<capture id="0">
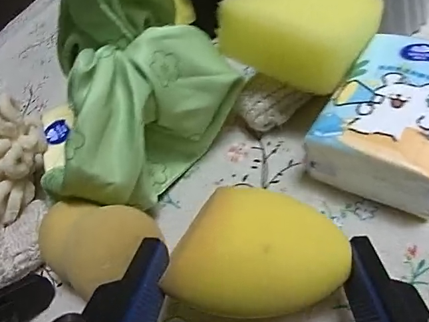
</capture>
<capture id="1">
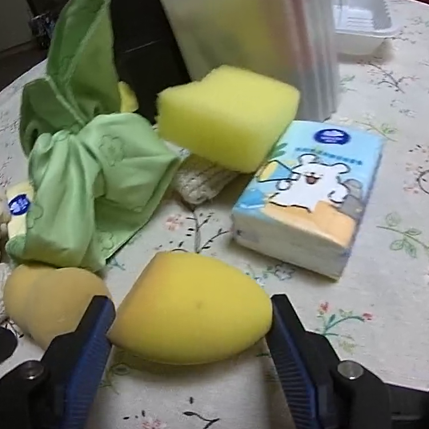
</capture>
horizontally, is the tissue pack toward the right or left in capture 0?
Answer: Right.
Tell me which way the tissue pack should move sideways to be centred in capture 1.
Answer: Left.
